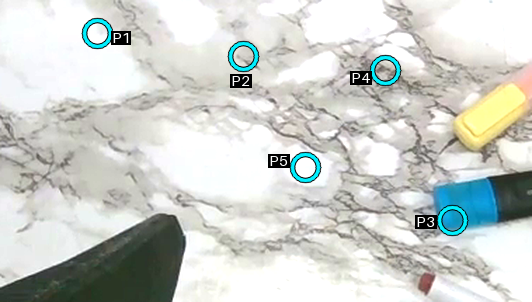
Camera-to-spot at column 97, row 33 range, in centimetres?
Depth: 41.3 centimetres.
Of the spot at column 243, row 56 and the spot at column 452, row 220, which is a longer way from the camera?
Looks like the spot at column 243, row 56.
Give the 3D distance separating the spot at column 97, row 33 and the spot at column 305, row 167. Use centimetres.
Looks like 16.1 centimetres.
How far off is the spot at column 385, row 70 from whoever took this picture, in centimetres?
Its depth is about 37.7 centimetres.
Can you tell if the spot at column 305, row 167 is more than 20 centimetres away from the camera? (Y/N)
Y
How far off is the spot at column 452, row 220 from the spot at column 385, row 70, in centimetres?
Estimated: 10.6 centimetres.
